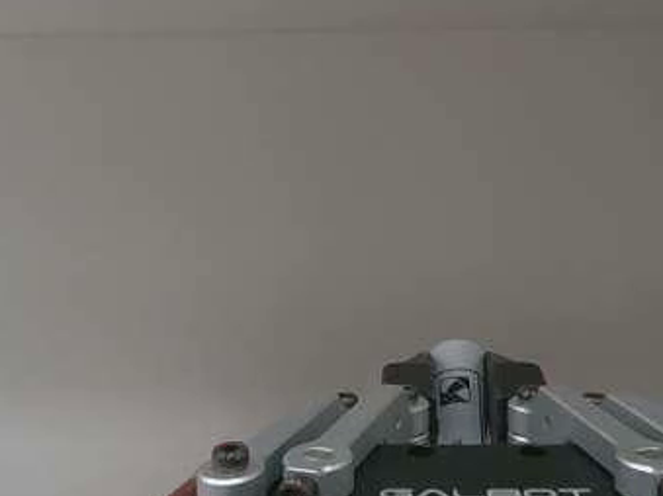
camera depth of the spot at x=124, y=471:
370 mm
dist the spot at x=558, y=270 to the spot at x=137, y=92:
201 mm
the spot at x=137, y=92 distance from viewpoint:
346 mm
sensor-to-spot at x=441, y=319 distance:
339 mm
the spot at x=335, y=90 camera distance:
333 mm
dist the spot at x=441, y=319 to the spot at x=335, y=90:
111 mm
